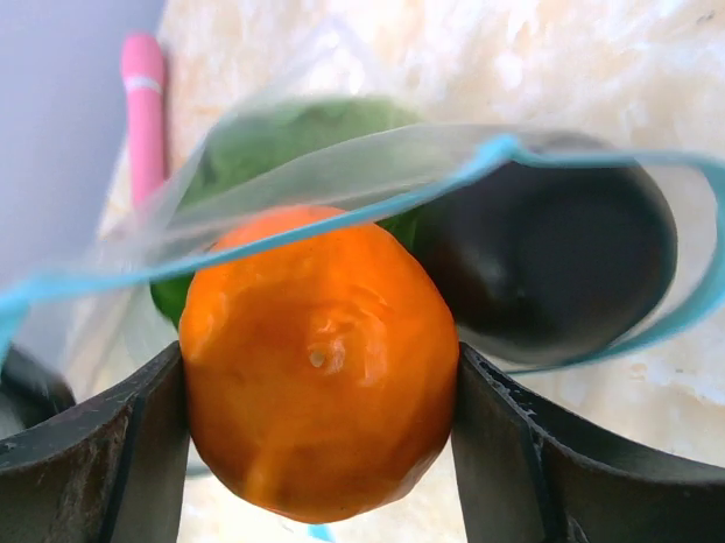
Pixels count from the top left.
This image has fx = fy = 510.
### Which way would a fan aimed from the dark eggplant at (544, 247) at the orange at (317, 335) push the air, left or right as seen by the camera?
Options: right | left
left

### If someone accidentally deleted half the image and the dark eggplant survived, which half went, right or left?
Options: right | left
left

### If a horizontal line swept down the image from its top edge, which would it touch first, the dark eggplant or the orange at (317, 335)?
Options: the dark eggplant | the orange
the dark eggplant

